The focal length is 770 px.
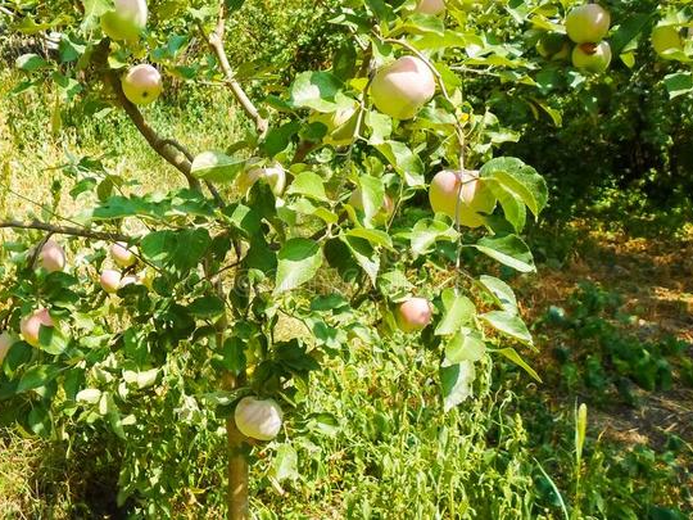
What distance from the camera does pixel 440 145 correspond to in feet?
3.71

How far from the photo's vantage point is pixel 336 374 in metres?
2.20

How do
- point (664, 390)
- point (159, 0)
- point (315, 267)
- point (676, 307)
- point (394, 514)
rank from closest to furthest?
point (315, 267), point (159, 0), point (394, 514), point (664, 390), point (676, 307)

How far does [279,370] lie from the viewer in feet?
3.70

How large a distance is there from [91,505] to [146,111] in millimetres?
3495

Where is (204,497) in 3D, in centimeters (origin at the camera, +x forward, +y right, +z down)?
(191, -35, 59)

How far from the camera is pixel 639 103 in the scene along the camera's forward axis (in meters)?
4.14

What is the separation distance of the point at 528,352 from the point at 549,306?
1.46 ft

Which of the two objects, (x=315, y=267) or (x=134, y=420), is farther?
(x=134, y=420)

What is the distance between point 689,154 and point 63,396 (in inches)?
157

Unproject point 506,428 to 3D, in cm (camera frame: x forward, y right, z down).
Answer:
(206, 43, 45)

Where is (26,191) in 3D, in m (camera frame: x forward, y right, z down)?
(2.97, -1.25, -0.27)

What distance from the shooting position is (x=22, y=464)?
6.33 ft

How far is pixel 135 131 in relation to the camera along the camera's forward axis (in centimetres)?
472

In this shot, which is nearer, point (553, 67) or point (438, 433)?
point (553, 67)

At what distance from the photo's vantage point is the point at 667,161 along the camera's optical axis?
476 cm

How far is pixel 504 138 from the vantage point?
1172mm

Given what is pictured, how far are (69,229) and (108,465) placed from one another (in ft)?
3.17

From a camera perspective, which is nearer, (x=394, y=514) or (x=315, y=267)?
(x=315, y=267)

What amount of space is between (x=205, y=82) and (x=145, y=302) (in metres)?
0.43

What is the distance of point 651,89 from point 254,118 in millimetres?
3236

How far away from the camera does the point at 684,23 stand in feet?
3.50

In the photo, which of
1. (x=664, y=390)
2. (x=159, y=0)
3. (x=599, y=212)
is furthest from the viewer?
(x=599, y=212)
